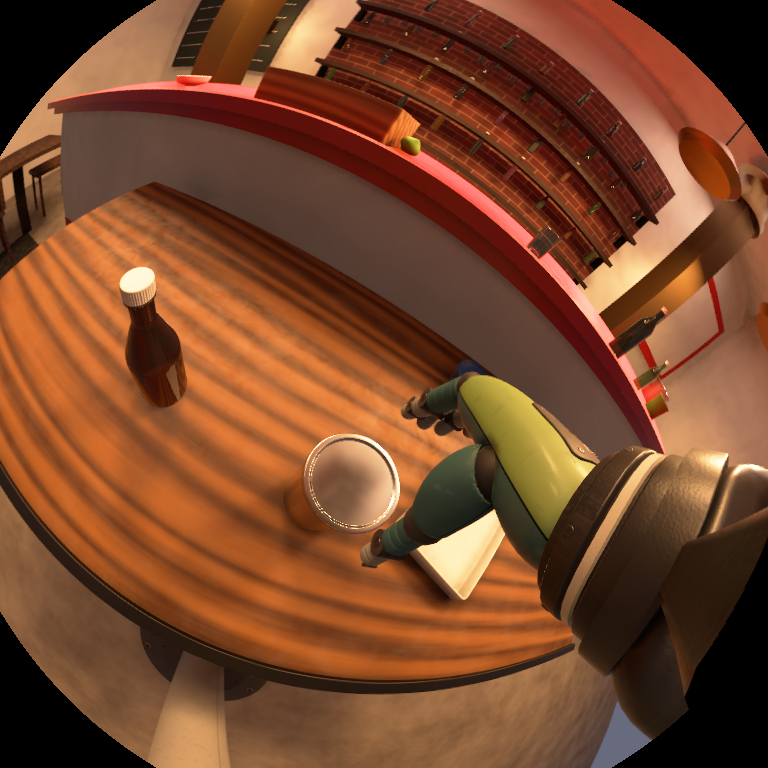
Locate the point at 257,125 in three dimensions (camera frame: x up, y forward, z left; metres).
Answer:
(0.596, 0.363, 0.292)

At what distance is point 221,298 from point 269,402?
0.685 ft

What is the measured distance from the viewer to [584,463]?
0.067 m

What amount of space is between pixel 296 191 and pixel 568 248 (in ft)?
9.573

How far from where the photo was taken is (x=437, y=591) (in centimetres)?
31.4

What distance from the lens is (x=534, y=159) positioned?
64.23 inches

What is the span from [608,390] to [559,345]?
0.255 meters

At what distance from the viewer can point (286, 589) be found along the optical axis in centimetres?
23.3

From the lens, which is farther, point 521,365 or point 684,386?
point 684,386

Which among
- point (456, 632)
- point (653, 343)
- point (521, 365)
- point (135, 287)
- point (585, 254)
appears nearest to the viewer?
point (135, 287)

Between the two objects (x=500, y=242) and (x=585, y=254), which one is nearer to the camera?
(x=500, y=242)

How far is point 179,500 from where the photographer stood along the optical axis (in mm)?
224

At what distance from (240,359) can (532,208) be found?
294.3 cm

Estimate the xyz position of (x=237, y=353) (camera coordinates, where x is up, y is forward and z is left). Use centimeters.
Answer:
(4.5, 35.4, 21.5)

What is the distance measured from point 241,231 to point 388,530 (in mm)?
641

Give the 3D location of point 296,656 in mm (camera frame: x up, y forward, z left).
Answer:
(-319, 186, 102)

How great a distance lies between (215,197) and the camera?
56.0 centimetres

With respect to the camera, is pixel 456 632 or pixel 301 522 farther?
pixel 456 632

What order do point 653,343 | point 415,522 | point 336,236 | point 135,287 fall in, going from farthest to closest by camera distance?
point 653,343
point 336,236
point 135,287
point 415,522

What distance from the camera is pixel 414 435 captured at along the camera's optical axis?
44.5 centimetres

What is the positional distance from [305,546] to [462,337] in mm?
670

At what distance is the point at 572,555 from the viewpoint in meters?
0.043

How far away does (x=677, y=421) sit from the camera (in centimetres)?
250.9
